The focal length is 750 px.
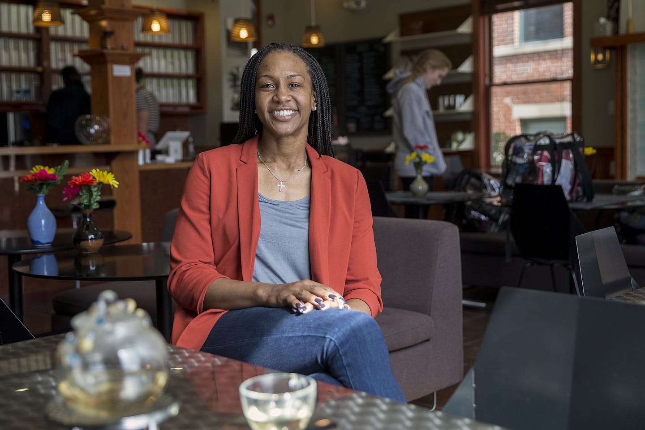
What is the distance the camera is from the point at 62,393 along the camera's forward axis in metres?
0.82

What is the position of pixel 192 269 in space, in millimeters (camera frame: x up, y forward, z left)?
(-132, 1799, 313)

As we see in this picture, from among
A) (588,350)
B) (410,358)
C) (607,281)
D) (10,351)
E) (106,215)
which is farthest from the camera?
(106,215)

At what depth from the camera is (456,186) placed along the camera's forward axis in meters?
5.62

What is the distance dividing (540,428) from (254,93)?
1.26m

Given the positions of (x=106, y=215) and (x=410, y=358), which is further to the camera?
(x=106, y=215)

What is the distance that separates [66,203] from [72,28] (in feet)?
14.1

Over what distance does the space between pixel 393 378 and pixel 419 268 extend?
1.23 m

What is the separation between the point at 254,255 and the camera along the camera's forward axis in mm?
1843

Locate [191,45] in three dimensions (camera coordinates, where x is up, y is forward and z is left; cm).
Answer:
(222, 979, 171)

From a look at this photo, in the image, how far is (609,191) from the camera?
5.08m

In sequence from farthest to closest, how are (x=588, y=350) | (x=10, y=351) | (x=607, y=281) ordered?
(x=607, y=281), (x=10, y=351), (x=588, y=350)

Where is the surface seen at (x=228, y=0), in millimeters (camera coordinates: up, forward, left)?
(2781, 9695, 1215)

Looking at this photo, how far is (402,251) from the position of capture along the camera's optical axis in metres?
2.71

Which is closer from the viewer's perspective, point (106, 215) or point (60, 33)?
point (106, 215)

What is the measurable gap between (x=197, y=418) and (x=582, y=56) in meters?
7.11

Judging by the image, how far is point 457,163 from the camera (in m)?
7.50

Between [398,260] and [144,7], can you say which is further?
[144,7]

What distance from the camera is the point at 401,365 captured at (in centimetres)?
250

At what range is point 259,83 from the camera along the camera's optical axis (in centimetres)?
199

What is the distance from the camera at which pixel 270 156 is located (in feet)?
6.66

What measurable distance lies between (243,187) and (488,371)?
0.99 m

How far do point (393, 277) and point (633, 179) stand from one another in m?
4.65
